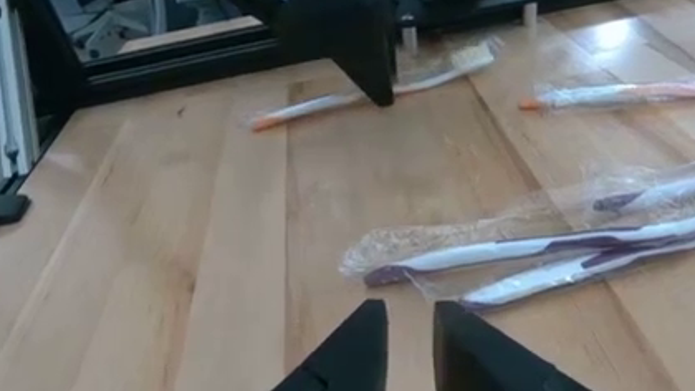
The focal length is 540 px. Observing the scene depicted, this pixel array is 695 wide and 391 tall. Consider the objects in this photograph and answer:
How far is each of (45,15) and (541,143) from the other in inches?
15.82

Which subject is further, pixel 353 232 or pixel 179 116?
pixel 179 116

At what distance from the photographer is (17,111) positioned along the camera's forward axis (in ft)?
1.371

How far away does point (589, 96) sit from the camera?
1.131 ft

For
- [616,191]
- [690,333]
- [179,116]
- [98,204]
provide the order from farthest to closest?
[179,116] > [98,204] > [616,191] > [690,333]

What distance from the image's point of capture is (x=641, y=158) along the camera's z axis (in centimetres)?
28.4

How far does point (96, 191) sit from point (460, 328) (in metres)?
0.333

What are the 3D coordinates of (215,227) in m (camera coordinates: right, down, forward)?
(-0.073, 0.018, 0.303)

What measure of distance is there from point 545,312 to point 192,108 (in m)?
0.336

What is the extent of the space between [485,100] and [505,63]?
6.1 centimetres

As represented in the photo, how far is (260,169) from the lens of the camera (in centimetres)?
34.8

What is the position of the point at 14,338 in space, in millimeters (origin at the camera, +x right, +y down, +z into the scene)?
(-160, 69, 259)

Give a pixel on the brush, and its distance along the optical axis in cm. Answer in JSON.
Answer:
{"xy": [323, 101], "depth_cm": 40.5}

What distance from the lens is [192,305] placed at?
25.5 cm

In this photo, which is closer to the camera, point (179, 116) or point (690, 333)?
point (690, 333)

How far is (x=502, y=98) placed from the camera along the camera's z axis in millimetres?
367

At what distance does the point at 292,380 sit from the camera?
69mm

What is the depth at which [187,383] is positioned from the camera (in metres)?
0.217
